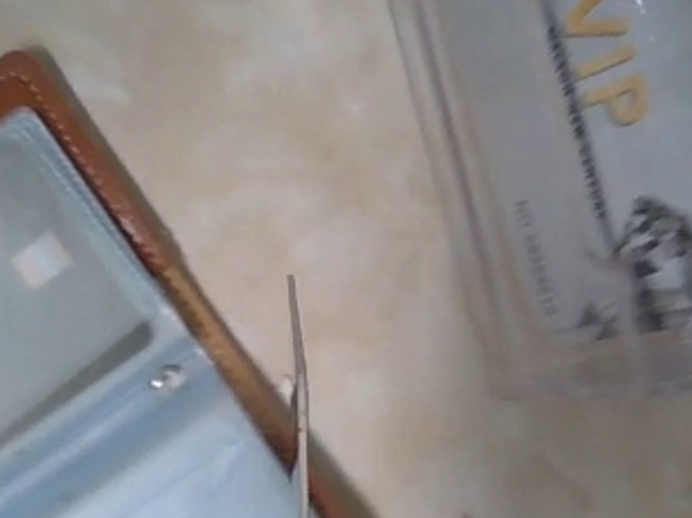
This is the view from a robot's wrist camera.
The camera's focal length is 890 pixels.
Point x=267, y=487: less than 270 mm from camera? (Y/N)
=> Y.
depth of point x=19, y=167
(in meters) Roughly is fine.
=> 0.19 m.
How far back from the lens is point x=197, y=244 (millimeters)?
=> 198 mm.
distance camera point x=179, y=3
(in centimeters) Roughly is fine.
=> 20 cm.
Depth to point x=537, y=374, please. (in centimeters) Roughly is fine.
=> 20 cm.
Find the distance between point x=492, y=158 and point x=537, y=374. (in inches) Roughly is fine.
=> 2 in.
